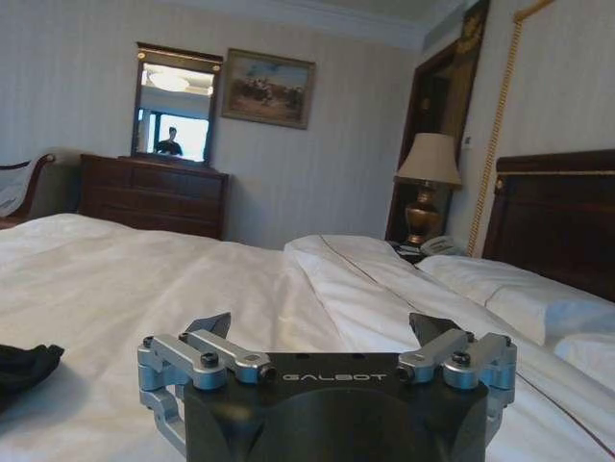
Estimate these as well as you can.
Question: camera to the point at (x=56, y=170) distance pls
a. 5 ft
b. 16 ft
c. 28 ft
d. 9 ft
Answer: d.

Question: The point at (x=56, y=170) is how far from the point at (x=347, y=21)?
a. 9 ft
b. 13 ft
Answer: a.

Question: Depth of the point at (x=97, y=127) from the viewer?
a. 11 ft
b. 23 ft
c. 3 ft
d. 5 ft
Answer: a.

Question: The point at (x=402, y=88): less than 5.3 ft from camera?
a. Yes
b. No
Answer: b.

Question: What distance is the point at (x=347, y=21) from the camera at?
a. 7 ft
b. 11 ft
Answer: b.

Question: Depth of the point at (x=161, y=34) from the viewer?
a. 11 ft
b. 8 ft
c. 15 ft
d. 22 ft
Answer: a.

